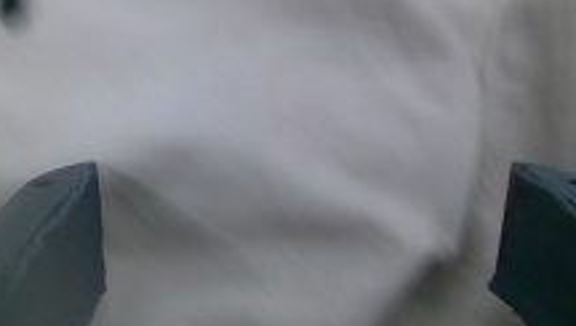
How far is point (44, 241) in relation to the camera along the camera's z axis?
7.3 centimetres

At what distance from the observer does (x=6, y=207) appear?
0.08 m

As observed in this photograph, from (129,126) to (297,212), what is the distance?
0.03 meters

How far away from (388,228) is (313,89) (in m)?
0.03

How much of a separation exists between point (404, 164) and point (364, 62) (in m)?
0.03

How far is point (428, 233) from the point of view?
0.10m

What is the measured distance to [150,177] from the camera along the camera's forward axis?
9.8 cm

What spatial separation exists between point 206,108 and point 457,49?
0.184 ft

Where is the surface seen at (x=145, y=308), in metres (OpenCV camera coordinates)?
(-0.023, 0.024, 0.094)

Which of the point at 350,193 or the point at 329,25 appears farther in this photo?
the point at 329,25

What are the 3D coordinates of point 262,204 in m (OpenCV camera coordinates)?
(-0.004, 0.007, 0.098)

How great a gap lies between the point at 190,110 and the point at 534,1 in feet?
0.27

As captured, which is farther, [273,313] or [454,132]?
[454,132]

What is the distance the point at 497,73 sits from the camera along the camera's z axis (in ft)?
0.41

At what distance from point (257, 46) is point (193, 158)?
0.119 ft

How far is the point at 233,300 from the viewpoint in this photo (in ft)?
0.31

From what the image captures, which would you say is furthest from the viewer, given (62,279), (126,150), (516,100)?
(516,100)

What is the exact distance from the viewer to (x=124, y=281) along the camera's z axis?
0.10m

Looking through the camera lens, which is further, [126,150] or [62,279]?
[126,150]

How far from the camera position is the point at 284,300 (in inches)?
3.68

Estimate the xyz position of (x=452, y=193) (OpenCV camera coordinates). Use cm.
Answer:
(2.9, 0.5, 10.6)

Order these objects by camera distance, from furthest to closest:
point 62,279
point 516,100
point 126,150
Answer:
point 516,100 > point 126,150 > point 62,279

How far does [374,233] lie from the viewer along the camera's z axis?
9.9 cm
